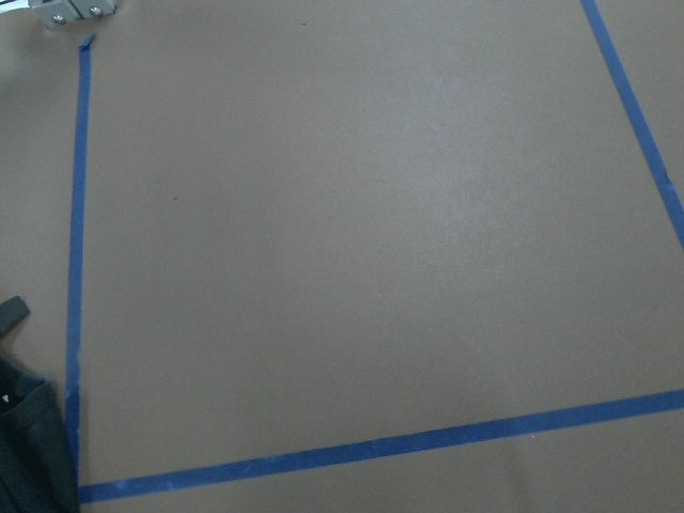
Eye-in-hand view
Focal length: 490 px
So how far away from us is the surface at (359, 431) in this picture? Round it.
around 29 centimeters
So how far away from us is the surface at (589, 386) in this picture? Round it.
around 28 centimeters
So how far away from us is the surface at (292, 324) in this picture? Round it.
around 31 centimeters
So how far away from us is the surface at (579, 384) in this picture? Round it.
around 28 centimeters
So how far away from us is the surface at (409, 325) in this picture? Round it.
around 30 centimeters
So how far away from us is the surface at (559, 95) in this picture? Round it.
around 35 centimeters
